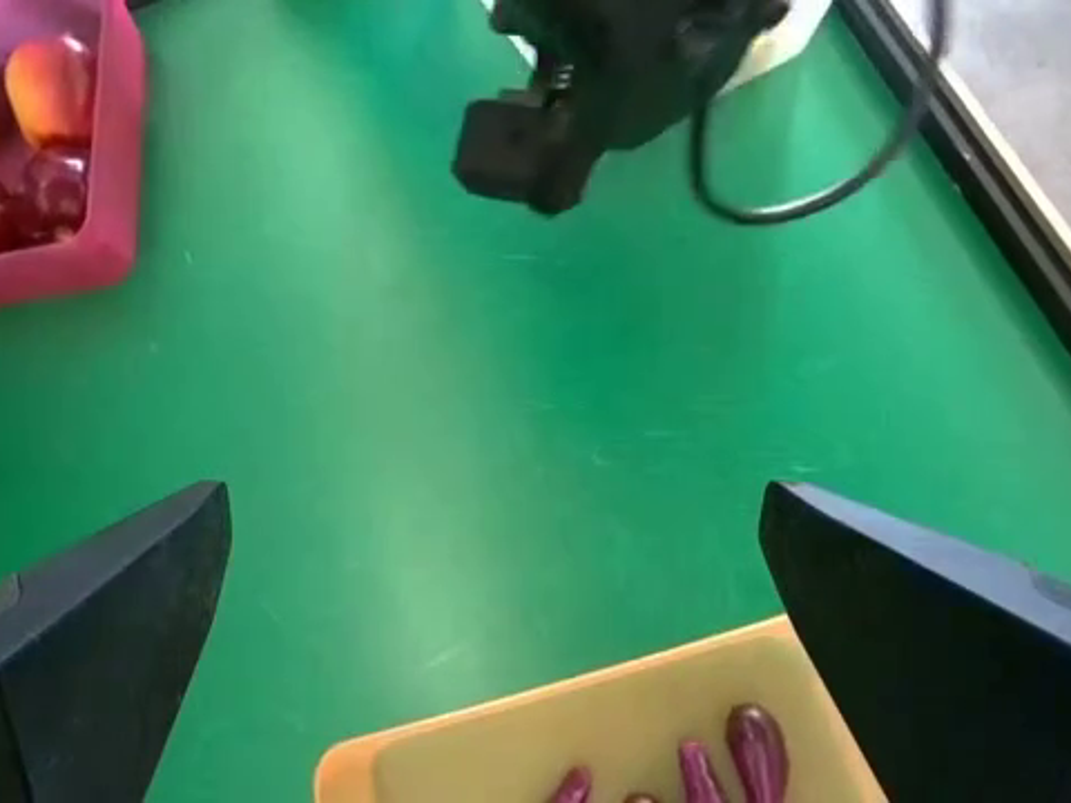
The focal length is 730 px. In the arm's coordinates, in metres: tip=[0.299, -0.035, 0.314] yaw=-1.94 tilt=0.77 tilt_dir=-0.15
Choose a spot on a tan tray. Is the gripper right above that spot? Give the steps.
Tan tray: at (489, 755)
Going straight down, the gripper lands at: (588, 654)
Error right in the picture ≈ -0.056 m
Error up in the picture ≈ -0.050 m
Picture right, in the arm's axes = (cos(yaw), sin(yaw)) = (cos(-1.94), sin(-1.94)) = (-0.361, -0.933)
Picture up, in the arm's axes = (-sin(yaw), cos(yaw)) = (0.933, -0.361)
Move = error right × picture right + error up × picture up = -0.056 × (-0.361, -0.933) + (-0.050) × (0.933, -0.361) = (-0.026, 0.070) m
Target = tip + move = (0.299, -0.035) + (-0.026, 0.070) = (0.273, 0.035) m
Length of the move = √((-0.026)² + 0.070²) = 0.075 m
Lined up (within 0.02 m)? 0.075 ≥ 0.02, so no
